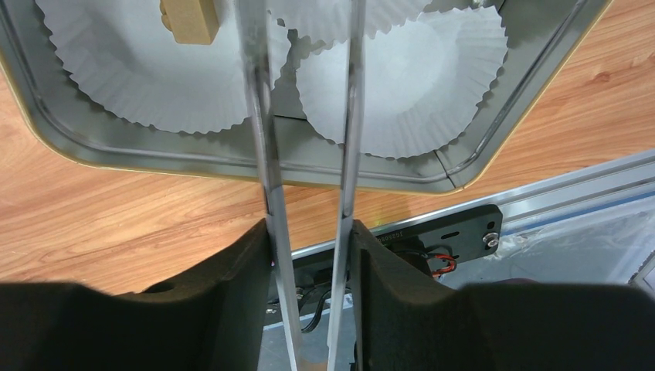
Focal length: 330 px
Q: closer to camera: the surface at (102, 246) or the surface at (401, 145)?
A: The surface at (401, 145).
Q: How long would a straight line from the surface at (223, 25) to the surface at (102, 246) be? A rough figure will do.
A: 8 in.
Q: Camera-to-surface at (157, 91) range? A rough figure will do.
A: 6 in.
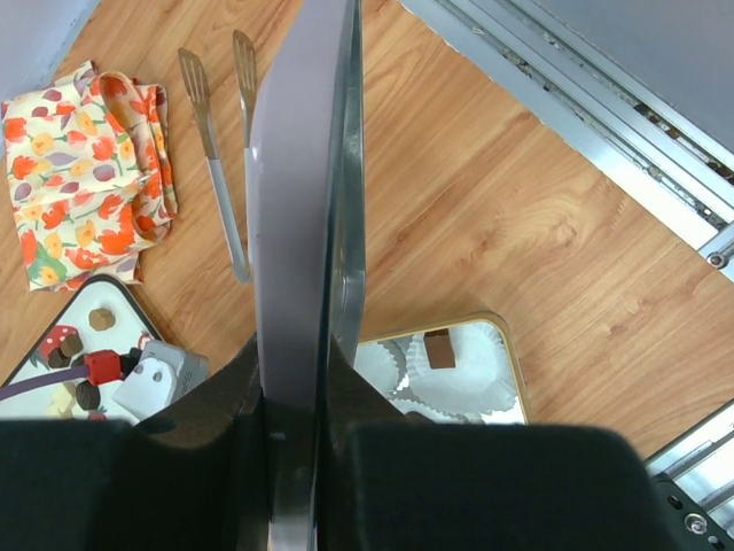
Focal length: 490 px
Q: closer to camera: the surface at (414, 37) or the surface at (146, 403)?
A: The surface at (146, 403).
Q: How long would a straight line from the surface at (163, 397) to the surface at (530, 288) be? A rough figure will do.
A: 12 in.
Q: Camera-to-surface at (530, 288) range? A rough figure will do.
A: 17 in.
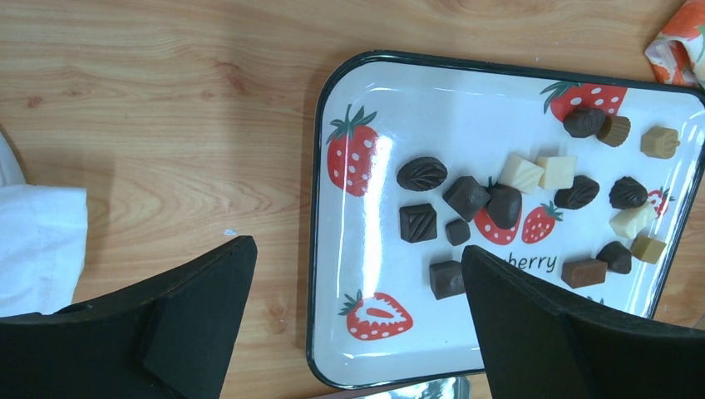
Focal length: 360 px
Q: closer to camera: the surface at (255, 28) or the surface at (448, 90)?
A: The surface at (255, 28).
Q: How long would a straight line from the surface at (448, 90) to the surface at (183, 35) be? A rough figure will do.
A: 7 in.
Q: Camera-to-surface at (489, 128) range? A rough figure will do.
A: 11 in.
